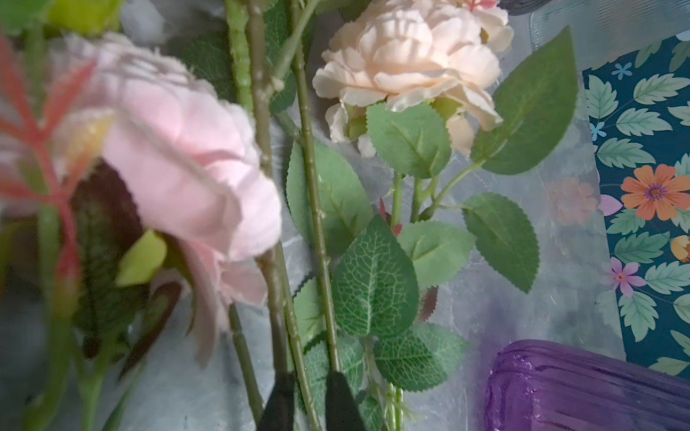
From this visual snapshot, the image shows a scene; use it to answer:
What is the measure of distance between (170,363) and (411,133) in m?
0.12

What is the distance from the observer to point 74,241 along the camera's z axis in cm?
5.9

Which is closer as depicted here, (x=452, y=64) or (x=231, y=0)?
(x=231, y=0)

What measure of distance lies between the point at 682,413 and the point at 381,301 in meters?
0.19

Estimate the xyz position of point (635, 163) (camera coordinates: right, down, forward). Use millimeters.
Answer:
(502, -87, 665)

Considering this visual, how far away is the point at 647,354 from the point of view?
0.67m

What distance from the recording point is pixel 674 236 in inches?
25.13

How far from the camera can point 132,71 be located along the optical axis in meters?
0.06

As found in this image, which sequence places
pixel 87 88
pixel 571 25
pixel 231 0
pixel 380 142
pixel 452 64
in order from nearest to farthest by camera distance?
pixel 87 88, pixel 231 0, pixel 452 64, pixel 380 142, pixel 571 25

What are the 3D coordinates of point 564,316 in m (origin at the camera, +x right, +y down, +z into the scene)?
(0.236, 0.101, 0.419)

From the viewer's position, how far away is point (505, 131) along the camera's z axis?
13.9 cm

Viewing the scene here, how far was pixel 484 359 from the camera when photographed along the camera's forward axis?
271mm

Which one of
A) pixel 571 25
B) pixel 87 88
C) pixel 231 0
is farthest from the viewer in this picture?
pixel 571 25

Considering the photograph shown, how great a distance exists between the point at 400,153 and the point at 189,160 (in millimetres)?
107

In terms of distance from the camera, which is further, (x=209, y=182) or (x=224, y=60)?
(x=224, y=60)

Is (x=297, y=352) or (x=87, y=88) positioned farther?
(x=297, y=352)

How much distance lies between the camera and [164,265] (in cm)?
7.1

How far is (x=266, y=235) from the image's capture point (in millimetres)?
83

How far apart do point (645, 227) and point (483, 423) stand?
1.934ft

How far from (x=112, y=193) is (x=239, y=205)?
23mm

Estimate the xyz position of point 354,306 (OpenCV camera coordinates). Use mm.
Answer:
(3, 36, 154)

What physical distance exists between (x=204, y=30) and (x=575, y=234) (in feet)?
1.70

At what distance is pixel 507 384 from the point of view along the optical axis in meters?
0.27
